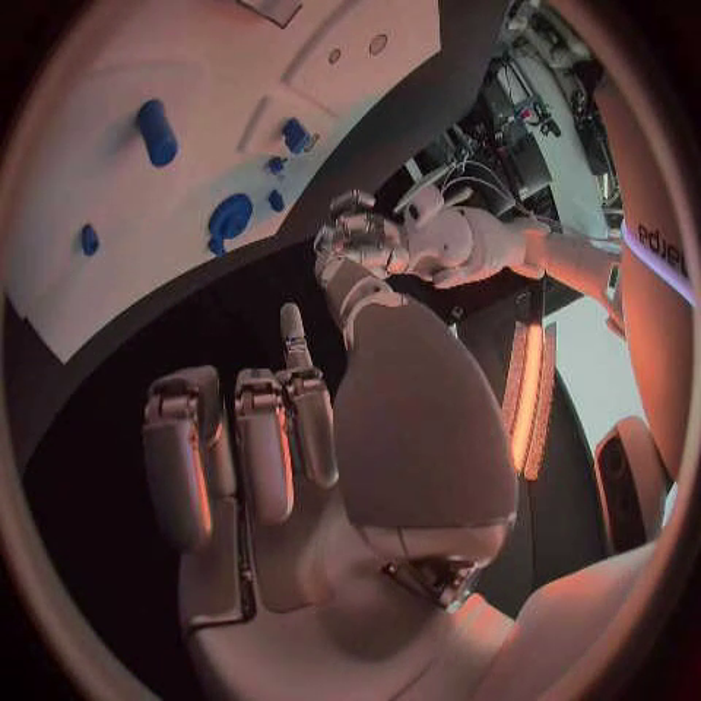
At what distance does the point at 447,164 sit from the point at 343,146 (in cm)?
143.0

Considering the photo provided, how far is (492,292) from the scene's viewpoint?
2.248 m

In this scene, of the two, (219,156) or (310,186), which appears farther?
(310,186)

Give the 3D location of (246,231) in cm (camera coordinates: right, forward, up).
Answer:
(-16.1, 27.4, 15.5)

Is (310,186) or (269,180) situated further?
(310,186)

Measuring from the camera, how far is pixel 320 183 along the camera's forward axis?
318mm

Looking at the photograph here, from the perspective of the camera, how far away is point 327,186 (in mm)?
351

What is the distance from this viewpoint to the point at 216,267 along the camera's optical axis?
0.980ft

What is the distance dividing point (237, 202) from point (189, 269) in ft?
0.366

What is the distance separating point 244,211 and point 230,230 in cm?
2.7

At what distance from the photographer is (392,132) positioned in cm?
28.6

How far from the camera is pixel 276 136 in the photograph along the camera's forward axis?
0.481 ft

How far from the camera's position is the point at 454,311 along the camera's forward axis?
246.7 cm

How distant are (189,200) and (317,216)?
395 mm

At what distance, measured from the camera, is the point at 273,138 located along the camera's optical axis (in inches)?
5.68

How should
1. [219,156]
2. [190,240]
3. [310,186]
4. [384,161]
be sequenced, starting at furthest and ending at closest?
[384,161] > [310,186] > [190,240] > [219,156]

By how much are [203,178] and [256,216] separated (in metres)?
0.140

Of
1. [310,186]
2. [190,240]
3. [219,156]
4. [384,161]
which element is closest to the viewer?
[219,156]

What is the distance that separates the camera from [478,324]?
2256mm

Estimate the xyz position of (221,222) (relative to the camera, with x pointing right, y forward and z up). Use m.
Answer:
(-0.149, 0.189, 0.123)

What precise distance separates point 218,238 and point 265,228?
128mm

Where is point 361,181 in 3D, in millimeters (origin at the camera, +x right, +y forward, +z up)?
(44, 450, 360)
